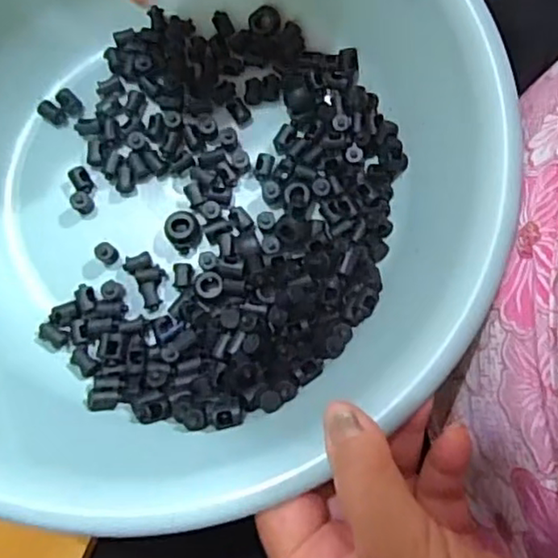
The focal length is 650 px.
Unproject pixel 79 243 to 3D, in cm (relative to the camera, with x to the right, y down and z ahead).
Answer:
(-10.5, -2.1, 34.9)

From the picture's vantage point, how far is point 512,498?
0.857 feet

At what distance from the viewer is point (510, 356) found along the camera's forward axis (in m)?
0.249

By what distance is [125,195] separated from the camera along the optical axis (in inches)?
13.81

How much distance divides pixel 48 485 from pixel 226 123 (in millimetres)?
200

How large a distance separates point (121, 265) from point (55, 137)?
0.275 ft

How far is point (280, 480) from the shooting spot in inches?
9.58

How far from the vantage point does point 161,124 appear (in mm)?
348

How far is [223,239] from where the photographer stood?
0.341 m

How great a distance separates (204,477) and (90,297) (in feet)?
0.436

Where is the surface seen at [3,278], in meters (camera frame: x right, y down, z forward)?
(-0.141, -0.002, 0.343)

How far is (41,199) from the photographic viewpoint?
35.5 centimetres

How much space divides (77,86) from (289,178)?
0.429 ft

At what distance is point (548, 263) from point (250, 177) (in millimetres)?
173

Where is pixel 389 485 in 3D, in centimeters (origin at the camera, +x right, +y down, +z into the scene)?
(3.7, 6.6, 21.8)

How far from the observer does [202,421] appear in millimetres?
297

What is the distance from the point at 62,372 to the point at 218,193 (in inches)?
4.67

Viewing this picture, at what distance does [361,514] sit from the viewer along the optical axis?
213mm
